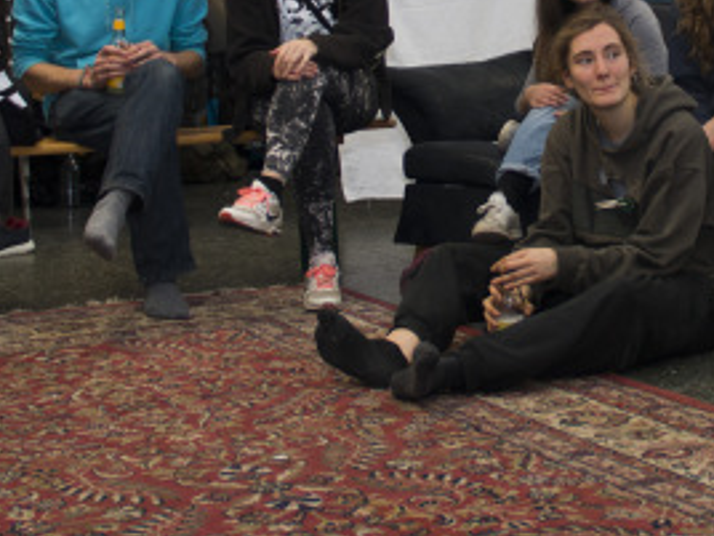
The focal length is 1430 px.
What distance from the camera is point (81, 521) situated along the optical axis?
6.88ft

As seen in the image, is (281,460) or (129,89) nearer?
(281,460)

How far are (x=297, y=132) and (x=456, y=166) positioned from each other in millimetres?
554

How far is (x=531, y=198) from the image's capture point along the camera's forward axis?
12.5 ft

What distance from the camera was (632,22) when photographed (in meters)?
4.01

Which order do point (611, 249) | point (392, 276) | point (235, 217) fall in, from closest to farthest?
point (611, 249) < point (235, 217) < point (392, 276)

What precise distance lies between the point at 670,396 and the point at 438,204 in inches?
60.3

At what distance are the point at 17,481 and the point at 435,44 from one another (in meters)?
3.58

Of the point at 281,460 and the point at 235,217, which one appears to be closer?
the point at 281,460

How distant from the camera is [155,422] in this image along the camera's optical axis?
2685mm

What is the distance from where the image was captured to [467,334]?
11.5 ft

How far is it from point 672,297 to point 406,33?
2734 mm

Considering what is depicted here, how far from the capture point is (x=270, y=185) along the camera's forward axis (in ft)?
12.2

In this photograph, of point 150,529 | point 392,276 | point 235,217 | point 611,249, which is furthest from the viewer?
point 392,276

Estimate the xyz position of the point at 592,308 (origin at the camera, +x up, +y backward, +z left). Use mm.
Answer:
(-78, -2878, -467)

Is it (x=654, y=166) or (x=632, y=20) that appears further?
(x=632, y=20)

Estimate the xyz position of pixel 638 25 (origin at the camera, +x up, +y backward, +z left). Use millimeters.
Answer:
(675, -3996, -781)

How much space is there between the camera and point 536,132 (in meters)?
3.81

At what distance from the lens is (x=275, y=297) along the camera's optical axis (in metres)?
4.05

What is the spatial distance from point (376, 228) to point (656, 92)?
96.9 inches

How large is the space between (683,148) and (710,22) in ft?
2.36

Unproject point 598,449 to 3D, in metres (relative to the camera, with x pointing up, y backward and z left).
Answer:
(-0.30, -2.42, -0.40)

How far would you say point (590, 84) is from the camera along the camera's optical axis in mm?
3164
